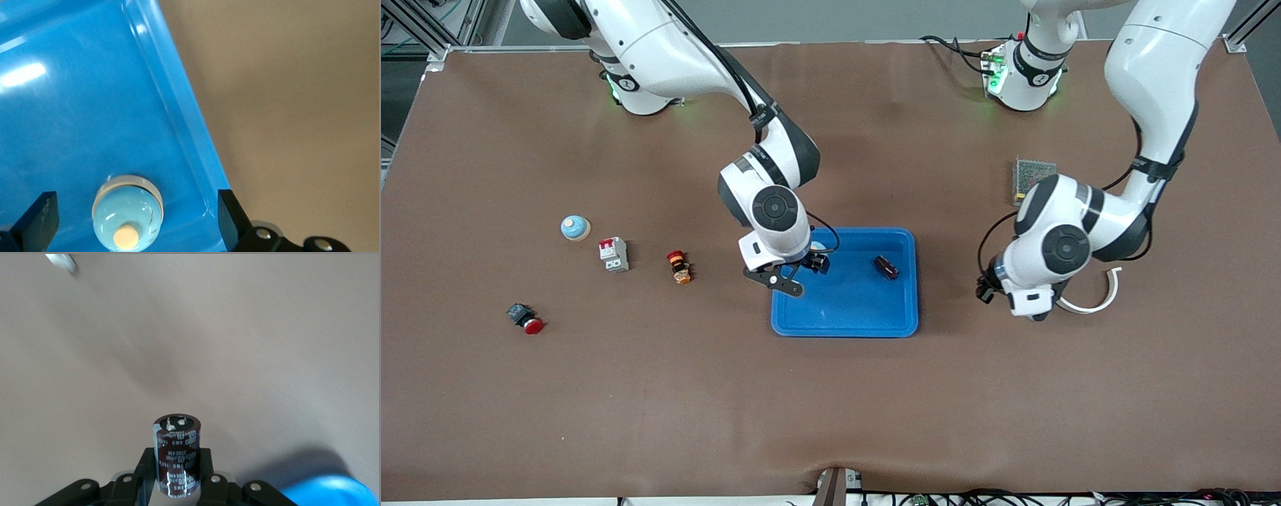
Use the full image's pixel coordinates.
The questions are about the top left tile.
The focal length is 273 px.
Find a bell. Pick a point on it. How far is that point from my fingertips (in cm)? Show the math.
Where the fingertips would meet: at (137, 195), depth ~ 16.4 cm
Bell: at (137, 218), depth ~ 22.5 cm
Forward = object depth - fingertip depth = 22.5 - 16.4 = 6.1 cm
Right of the fingertips ~ -0.4 cm
Down from the fingertips ~ 4.2 cm
Distance = sqrt(forward**2 + right**2 + down**2) = sqrt(6.1**2 + (-0.4)**2 + 4.2**2) = 7.4 cm
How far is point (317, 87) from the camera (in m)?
0.242
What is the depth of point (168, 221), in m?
0.263
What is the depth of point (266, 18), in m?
0.228
